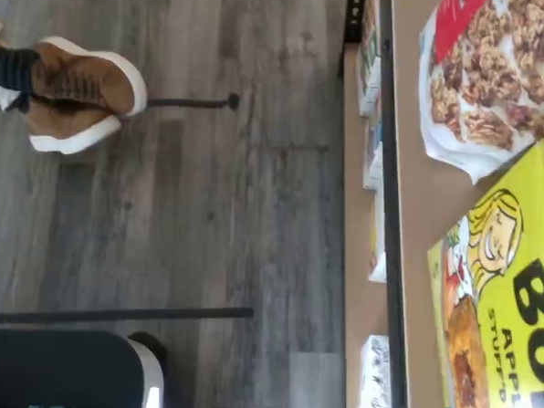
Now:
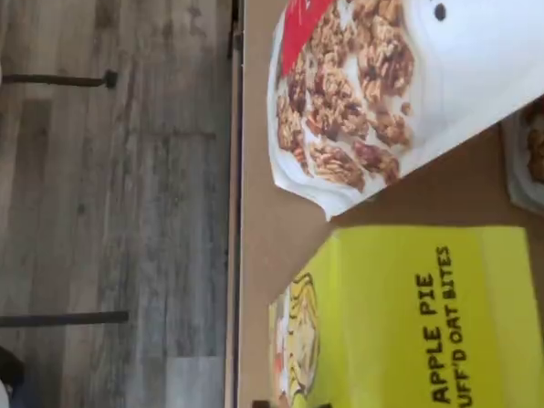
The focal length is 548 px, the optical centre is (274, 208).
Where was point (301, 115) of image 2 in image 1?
[457, 90]
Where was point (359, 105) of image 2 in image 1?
[513, 73]
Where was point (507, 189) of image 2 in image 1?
out of view
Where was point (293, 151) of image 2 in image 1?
[447, 123]
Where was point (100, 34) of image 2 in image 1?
[224, 62]
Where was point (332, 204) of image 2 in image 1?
[480, 167]
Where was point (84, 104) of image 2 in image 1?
[211, 123]
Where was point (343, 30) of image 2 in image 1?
[499, 18]
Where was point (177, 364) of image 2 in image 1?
[299, 358]
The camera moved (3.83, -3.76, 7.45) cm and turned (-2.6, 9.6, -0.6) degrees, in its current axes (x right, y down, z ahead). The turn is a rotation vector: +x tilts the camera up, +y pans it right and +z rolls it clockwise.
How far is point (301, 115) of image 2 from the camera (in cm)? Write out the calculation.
Same point in image 1: (457, 90)
Lens distortion: small
Corrected for the turn = (457, 90) rotated by (2.6, -9.6, 0.6) degrees = (362, 70)
Shift in x = 362 − 301 = 61 px
Pixels from centre = 362 − 274 = 88 px
Depth = (focal length × move right − pixels from centre × move ahead) / shift = (548 × 3.83 − 88 × 7.45) / 61 = (2098.84 − 655.6) / 61 = 1443.24 / 61 = 23.7 cm
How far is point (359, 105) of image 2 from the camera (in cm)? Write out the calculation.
Same point in image 1: (513, 73)
Lens distortion: small
Corrected for the turn = (513, 73) rotated by (2.6, -9.6, 0.6) degrees = (414, 57)
Shift in x = 414 − 359 = 55 px
Pixels from centre = 414 − 274 = 140 px
Depth = (focal length × move right − pixels from centre × move ahead) / shift = (548 × 3.83 − 140 × 7.45) / 55 = (2098.84 − 1043) / 55 = 1055.84 / 55 = 19.2 cm
